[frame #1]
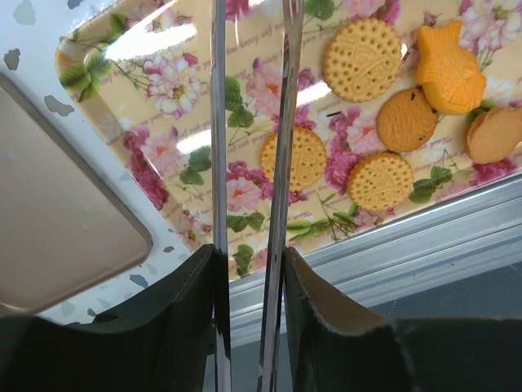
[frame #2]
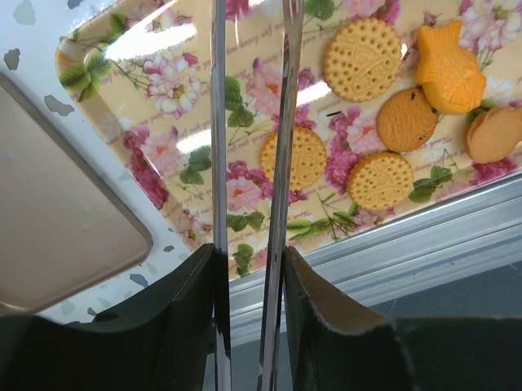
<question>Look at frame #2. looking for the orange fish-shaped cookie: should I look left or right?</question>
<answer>Right</answer>
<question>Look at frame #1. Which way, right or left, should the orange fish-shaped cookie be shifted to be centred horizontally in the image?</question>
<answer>Left</answer>
